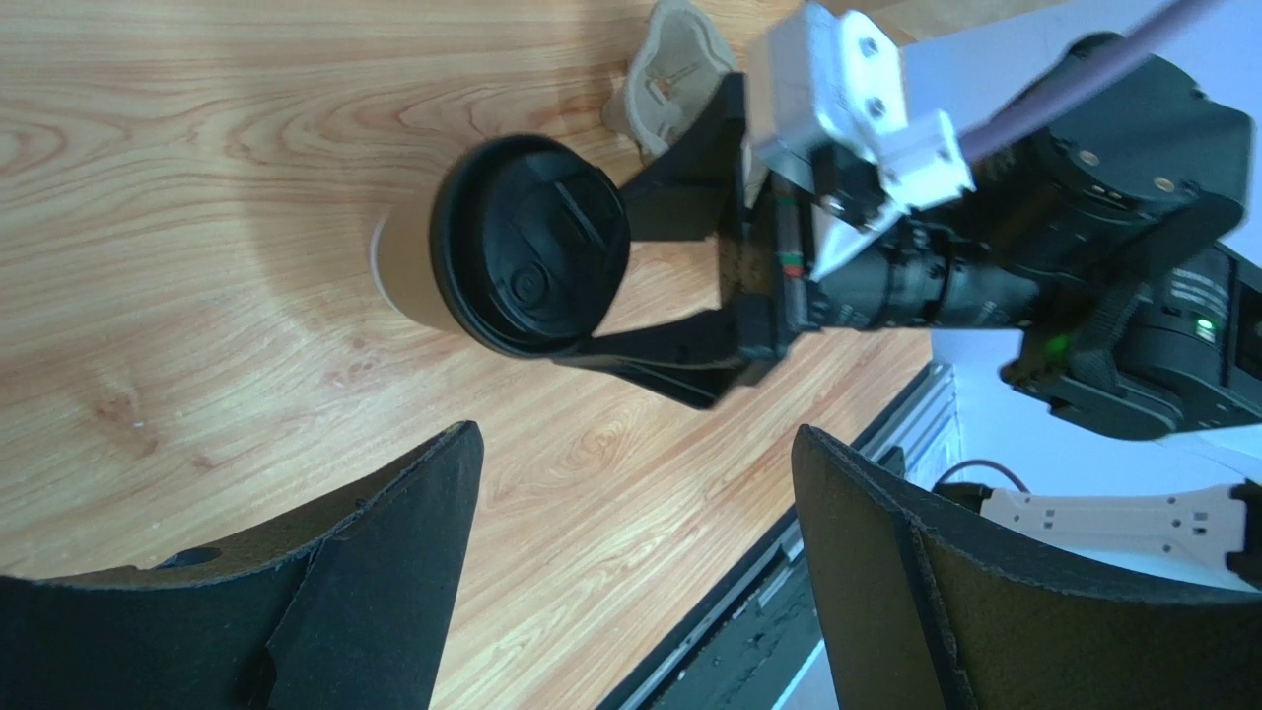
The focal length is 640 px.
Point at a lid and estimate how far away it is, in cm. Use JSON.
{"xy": [527, 228], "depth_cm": 23.7}
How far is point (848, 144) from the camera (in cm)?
16.8
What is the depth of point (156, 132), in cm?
23.8
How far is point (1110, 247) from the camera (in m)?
0.209
